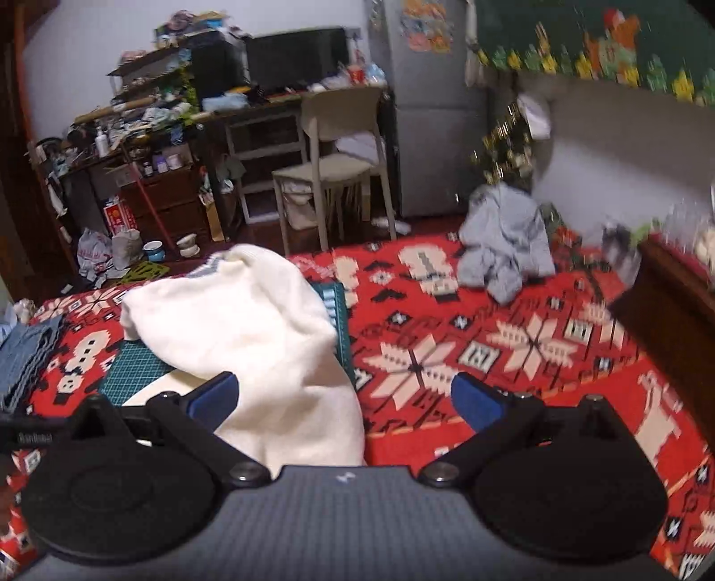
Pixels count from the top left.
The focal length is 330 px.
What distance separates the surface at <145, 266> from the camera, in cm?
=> 159.7
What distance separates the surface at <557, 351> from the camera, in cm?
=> 28.1
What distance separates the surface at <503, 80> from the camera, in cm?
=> 115.8
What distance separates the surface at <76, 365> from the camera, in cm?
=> 33.6
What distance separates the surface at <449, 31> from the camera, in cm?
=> 116.2
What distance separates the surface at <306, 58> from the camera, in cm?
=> 161.3
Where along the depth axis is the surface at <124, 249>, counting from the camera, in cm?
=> 169.9
